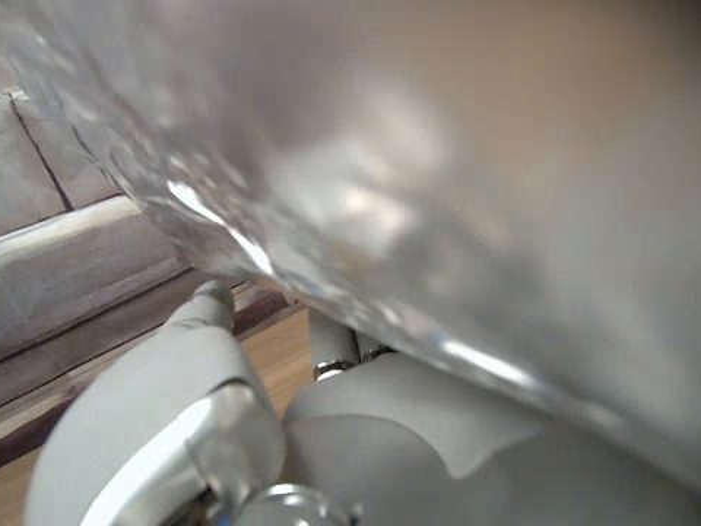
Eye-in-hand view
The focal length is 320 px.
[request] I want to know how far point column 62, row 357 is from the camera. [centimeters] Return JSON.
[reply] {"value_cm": 37.3}
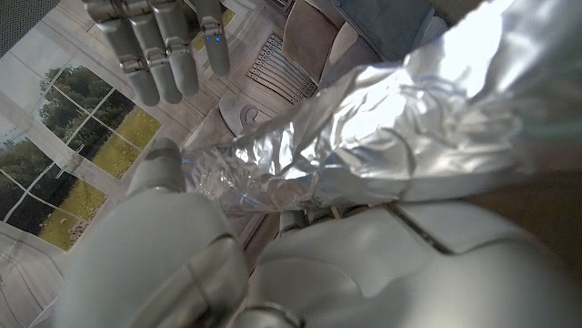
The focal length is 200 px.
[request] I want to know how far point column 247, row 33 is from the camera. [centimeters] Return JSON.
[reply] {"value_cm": 57.2}
